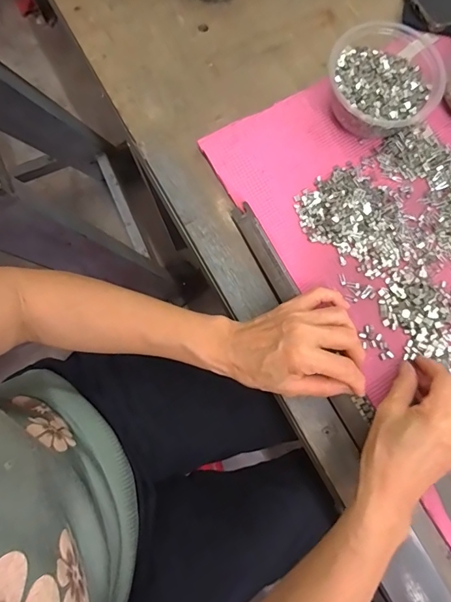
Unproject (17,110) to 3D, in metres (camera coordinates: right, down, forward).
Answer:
(-0.373, -0.350, 0.730)

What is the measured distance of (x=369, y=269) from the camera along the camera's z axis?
0.406 metres

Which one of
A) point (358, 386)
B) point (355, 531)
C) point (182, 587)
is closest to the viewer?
point (355, 531)

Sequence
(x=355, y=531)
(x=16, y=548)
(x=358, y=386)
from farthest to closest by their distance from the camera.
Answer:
(x=358, y=386) → (x=355, y=531) → (x=16, y=548)

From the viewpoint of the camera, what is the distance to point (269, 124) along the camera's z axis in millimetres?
430

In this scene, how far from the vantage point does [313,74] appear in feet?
1.496

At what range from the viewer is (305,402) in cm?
40.2

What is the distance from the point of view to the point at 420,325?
39.2 cm

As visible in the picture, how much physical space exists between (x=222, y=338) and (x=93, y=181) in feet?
3.190

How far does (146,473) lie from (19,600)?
247mm

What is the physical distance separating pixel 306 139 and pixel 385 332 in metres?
0.224

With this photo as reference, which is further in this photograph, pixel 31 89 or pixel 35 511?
pixel 31 89

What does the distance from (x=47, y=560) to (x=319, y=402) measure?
253 mm

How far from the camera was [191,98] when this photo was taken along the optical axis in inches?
17.48

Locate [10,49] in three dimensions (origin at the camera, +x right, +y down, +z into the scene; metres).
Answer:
(-0.654, -0.775, 1.219)

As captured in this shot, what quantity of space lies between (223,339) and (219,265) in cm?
8.7

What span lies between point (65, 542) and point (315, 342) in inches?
9.93

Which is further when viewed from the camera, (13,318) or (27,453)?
(13,318)

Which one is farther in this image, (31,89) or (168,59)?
(31,89)

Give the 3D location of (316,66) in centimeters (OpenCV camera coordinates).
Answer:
(11.0, -28.2, 45.4)

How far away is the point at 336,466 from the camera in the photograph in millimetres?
397

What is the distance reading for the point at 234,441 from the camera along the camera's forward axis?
53.7 centimetres

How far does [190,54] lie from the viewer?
452 mm
